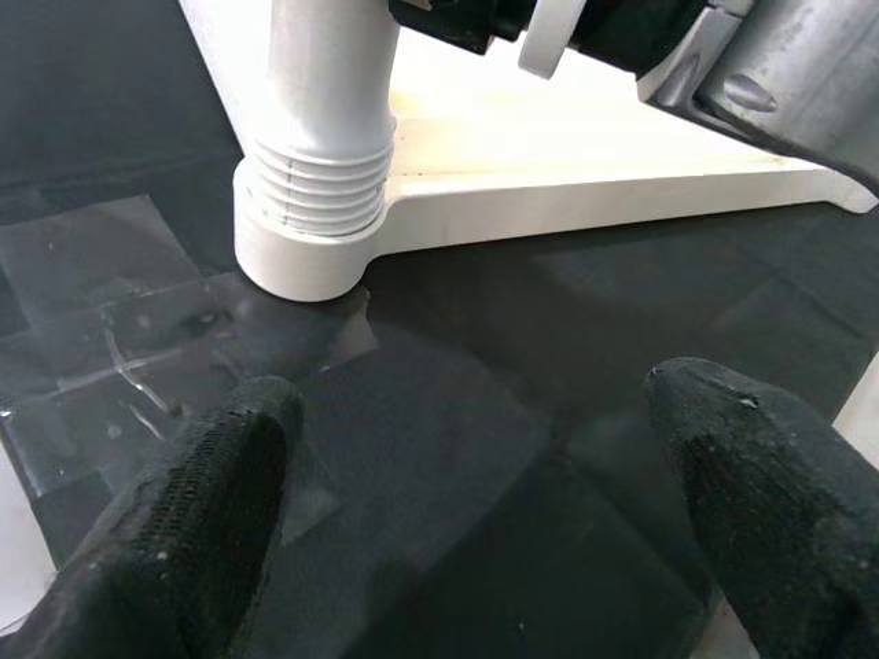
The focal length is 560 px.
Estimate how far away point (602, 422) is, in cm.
21.3
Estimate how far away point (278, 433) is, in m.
0.085
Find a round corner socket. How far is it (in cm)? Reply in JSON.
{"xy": [300, 267], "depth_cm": 18.8}
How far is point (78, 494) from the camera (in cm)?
14.0
